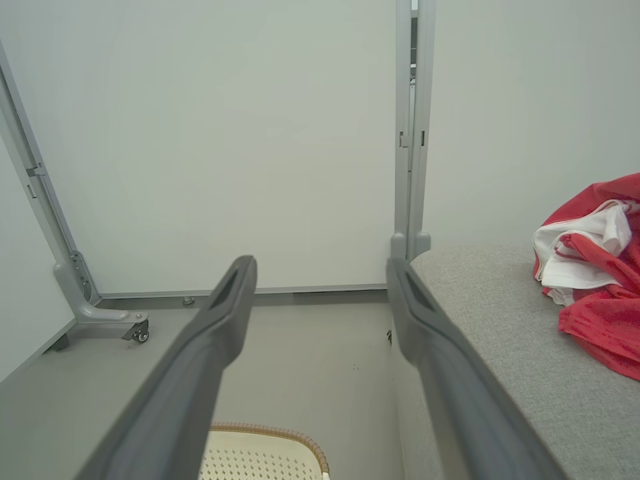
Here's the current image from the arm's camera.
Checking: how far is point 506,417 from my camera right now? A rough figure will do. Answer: 59 millimetres
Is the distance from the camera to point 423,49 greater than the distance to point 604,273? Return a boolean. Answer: True
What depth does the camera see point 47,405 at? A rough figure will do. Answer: 729 millimetres
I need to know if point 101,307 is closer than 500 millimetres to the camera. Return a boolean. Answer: False
